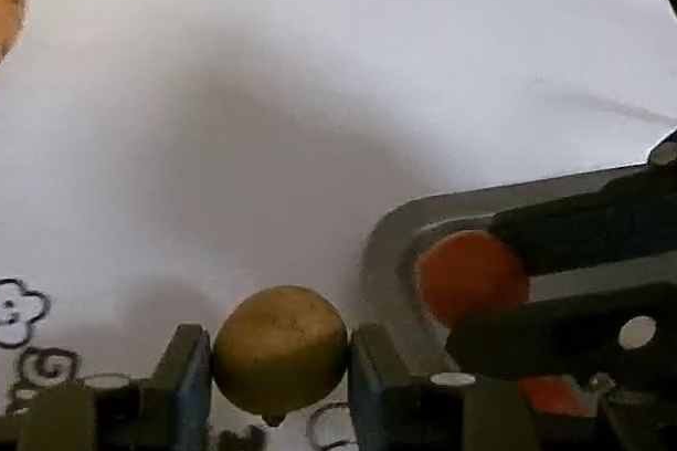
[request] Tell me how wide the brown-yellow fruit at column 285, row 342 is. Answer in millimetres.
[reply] 28 mm
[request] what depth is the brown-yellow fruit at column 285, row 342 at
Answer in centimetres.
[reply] 15.5 cm
